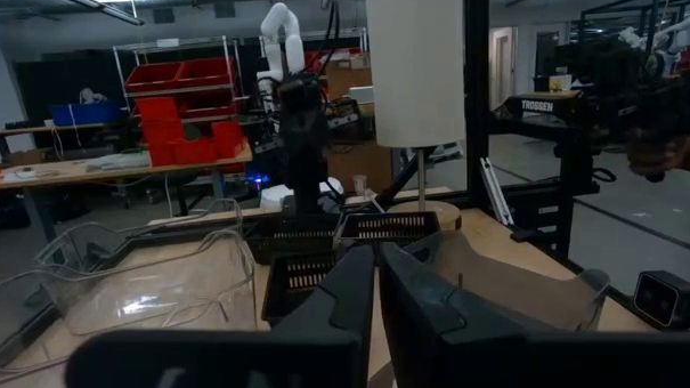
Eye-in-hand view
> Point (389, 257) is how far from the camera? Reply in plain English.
Looking through the camera, point (389, 257) is about 9 cm away.
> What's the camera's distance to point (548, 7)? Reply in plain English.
The distance from the camera to point (548, 7) comes out to 433 cm.
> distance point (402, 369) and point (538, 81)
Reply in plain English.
The distance from point (402, 369) to point (538, 81) is 519 cm.
